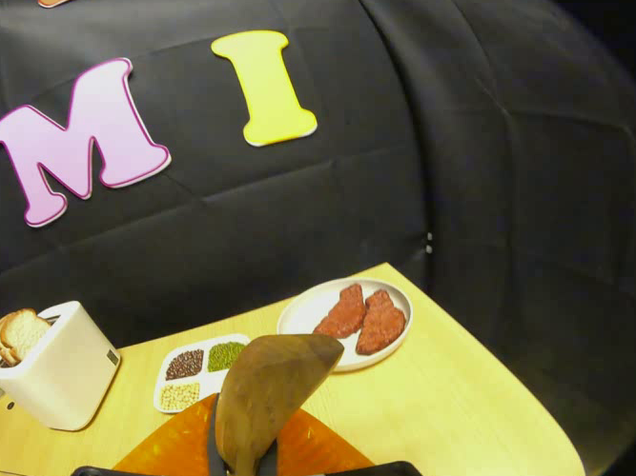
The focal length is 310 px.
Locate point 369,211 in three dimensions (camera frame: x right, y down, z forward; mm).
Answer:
(125, -71, 726)

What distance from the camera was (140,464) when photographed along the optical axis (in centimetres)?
5.6

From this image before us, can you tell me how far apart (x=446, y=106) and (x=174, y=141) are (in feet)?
2.005

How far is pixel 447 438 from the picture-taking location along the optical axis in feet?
0.765

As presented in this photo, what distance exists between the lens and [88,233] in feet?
1.642

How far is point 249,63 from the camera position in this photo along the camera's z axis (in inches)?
21.14

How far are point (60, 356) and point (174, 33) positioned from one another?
73.7 cm

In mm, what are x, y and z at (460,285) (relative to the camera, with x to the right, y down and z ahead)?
(409, 136, 791)

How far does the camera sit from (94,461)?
8.70 inches

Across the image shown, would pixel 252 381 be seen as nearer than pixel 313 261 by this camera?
Yes

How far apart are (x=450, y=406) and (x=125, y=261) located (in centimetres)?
64.3

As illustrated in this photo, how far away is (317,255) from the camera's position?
70.5 cm

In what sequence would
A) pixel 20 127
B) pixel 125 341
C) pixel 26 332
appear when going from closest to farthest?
pixel 26 332, pixel 20 127, pixel 125 341

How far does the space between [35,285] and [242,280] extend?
0.500 m

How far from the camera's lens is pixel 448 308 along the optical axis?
84.6 centimetres

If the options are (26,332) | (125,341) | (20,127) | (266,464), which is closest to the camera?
(266,464)

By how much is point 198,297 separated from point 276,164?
369 mm

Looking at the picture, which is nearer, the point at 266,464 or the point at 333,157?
the point at 266,464

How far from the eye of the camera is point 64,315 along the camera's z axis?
1.148 ft

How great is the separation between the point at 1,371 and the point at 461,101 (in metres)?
1.033

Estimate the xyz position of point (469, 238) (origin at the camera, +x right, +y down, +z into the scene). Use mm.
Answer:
(397, -7, 723)

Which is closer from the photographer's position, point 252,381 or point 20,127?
point 252,381

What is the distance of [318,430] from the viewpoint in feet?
0.307
